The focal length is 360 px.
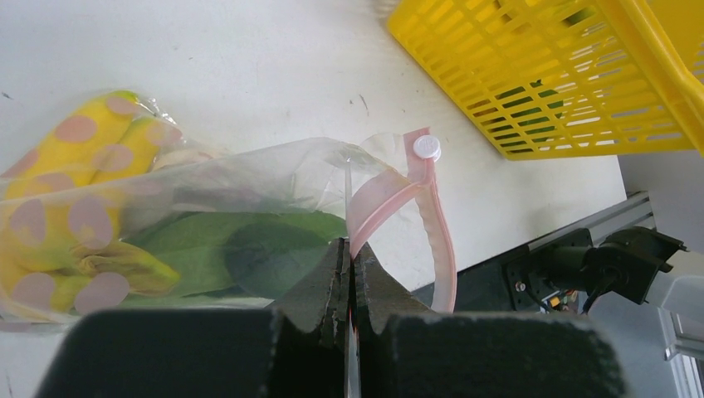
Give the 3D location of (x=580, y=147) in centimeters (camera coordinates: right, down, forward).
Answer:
(25.3, -5.9, 39.8)

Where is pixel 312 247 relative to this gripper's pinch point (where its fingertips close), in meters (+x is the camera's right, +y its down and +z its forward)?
(-0.031, 0.018, 0.127)

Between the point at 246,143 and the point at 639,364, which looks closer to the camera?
the point at 246,143

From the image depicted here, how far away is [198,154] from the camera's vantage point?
0.325 meters

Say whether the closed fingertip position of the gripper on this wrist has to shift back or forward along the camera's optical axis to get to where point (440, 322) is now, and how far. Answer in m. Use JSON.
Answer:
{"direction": "back", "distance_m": 0.117}

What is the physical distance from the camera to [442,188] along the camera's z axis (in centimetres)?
45.9

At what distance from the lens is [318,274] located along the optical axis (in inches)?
4.00

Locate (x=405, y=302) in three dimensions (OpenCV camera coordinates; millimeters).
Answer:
(12, 23, 82)

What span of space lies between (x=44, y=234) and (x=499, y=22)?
1.352 feet

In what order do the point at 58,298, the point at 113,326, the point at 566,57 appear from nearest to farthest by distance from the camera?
the point at 113,326, the point at 58,298, the point at 566,57

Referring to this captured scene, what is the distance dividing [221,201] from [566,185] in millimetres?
525

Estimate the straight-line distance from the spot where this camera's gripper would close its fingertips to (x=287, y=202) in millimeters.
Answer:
151

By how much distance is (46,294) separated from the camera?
0.221m

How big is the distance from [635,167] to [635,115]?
44.8 cm

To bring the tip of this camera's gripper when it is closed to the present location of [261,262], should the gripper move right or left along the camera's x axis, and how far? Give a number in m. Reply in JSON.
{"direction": "left", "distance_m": 0.069}

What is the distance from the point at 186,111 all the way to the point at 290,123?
0.101 metres

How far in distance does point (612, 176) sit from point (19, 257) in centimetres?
77.5

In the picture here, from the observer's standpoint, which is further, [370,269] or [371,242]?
[371,242]

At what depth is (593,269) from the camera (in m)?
0.447

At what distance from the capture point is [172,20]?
1.130 feet

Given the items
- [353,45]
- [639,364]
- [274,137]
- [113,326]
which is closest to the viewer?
[113,326]

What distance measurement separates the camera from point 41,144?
10.15 inches

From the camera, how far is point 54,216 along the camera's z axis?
0.752 ft

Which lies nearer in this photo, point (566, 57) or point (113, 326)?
point (113, 326)

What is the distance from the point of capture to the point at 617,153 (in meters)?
0.369

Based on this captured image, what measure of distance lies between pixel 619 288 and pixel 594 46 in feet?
0.939

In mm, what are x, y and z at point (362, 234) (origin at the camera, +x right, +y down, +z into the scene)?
(3, 12, 127)
